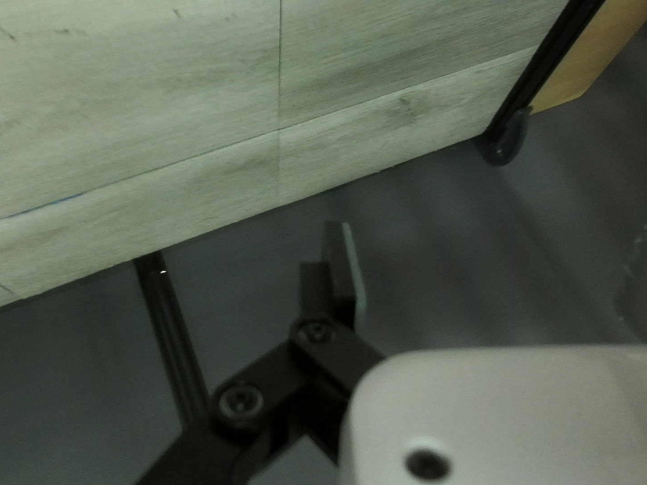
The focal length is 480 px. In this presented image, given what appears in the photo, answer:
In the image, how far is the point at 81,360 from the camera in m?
0.56

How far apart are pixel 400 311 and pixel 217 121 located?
357mm

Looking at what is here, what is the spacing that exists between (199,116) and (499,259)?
43.5 cm

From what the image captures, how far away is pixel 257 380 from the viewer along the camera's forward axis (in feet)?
0.33

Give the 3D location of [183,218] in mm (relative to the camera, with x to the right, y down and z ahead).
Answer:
(-147, -25, 501)

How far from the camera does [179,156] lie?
40.7cm

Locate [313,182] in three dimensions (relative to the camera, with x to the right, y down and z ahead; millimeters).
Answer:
(-12, -69, 560)

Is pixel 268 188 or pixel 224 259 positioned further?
pixel 224 259

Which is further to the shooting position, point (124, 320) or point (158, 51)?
point (124, 320)

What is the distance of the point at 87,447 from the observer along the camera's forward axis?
51.7cm

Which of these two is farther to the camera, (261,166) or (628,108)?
(628,108)

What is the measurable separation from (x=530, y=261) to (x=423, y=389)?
0.61m

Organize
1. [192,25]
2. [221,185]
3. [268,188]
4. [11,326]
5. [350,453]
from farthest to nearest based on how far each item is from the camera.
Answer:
[11,326] → [268,188] → [221,185] → [192,25] → [350,453]

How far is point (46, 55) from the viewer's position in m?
0.27

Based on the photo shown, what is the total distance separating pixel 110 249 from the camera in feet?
1.62

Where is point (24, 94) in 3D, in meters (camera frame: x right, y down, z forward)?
(-0.184, -0.091, 0.286)

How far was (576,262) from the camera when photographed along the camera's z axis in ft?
2.06

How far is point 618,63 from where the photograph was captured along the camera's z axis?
0.69 meters

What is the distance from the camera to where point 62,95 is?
11.82 inches

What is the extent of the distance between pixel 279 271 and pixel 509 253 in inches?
11.66

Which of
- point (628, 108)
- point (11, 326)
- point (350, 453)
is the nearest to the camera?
point (350, 453)

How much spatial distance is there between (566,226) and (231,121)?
1.522ft

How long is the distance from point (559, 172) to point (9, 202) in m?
0.63
